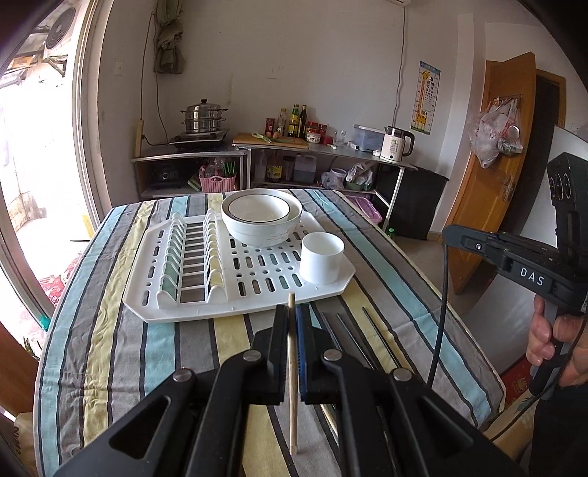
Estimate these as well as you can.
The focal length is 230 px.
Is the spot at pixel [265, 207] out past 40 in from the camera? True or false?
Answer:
false
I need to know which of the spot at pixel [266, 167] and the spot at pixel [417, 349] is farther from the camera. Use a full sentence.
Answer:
Out of the spot at pixel [266, 167] and the spot at pixel [417, 349], the one further from the camera is the spot at pixel [266, 167].
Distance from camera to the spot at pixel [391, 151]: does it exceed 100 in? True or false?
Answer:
false
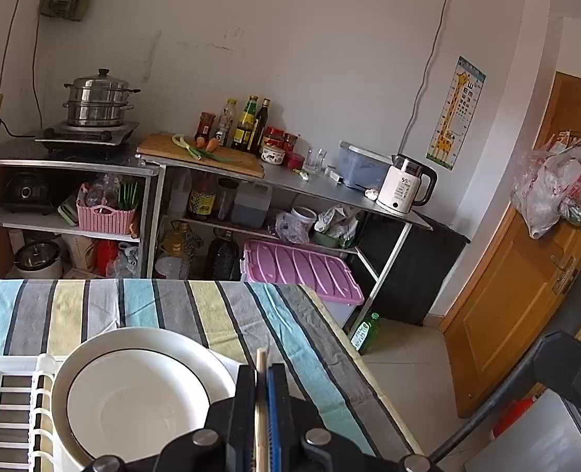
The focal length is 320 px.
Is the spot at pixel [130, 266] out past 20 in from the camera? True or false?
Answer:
true
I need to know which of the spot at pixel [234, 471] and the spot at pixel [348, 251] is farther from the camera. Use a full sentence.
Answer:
Out of the spot at pixel [234, 471] and the spot at pixel [348, 251], the one further from the camera is the spot at pixel [348, 251].
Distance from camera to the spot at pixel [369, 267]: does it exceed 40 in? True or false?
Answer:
true
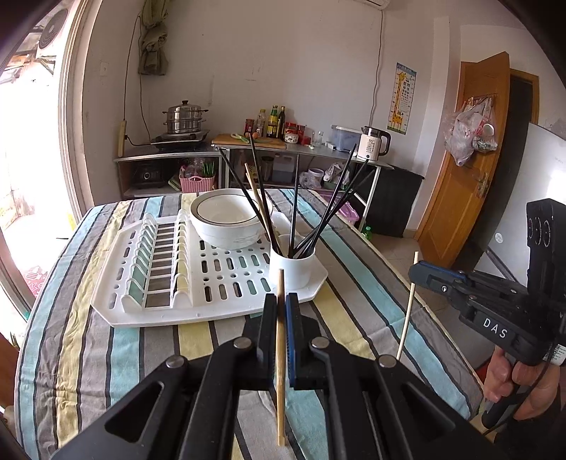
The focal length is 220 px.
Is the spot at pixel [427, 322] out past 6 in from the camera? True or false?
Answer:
true
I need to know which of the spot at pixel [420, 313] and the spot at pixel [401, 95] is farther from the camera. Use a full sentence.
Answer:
Out of the spot at pixel [420, 313] and the spot at pixel [401, 95], the one further from the camera is the spot at pixel [401, 95].
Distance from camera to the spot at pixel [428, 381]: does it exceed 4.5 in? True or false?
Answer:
true
